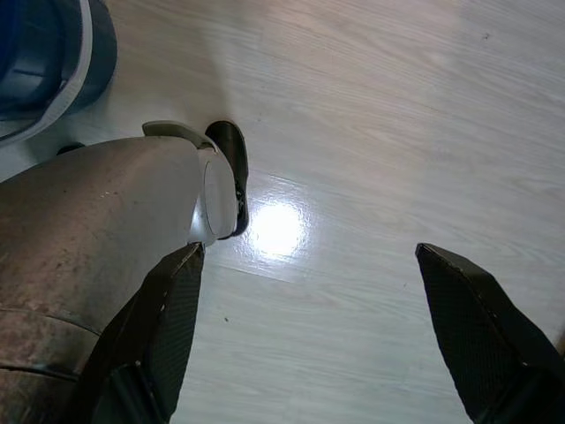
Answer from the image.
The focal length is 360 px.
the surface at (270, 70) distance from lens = 54 cm
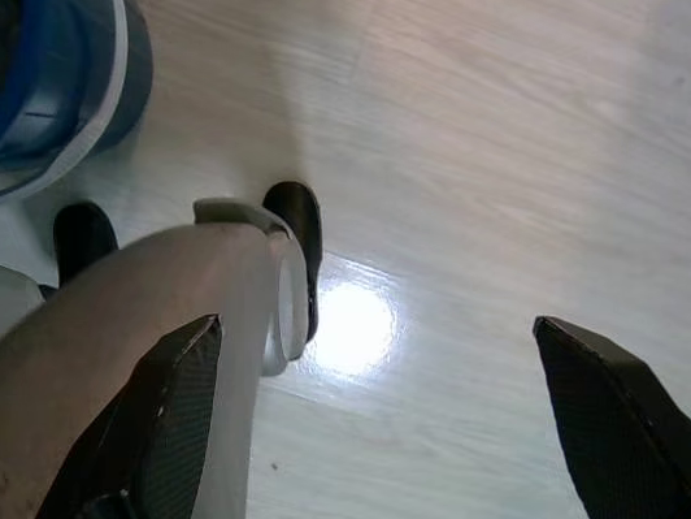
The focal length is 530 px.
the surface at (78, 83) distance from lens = 37 cm
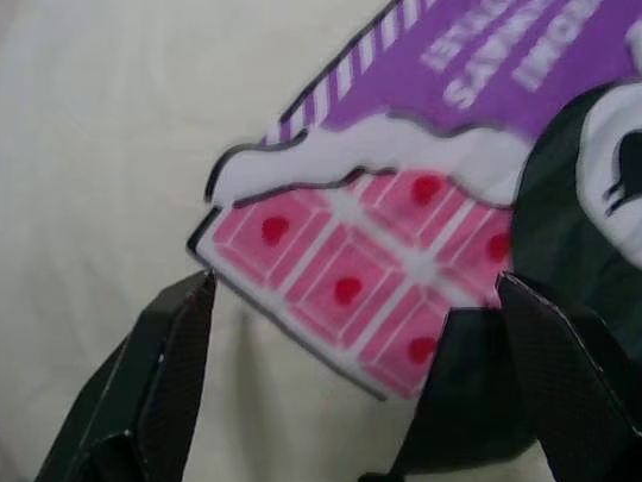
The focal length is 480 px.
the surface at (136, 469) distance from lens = 7 cm
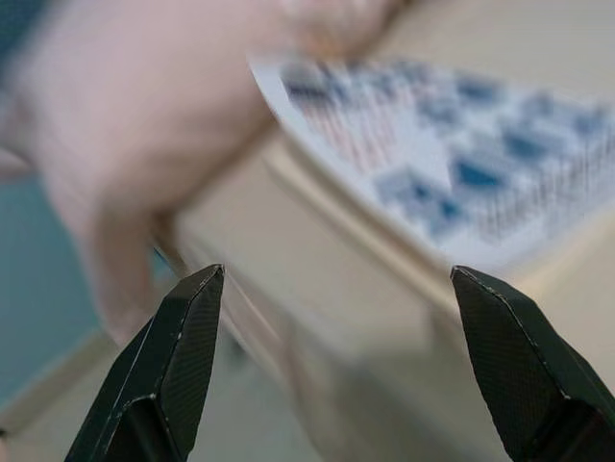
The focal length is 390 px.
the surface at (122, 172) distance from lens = 26 cm
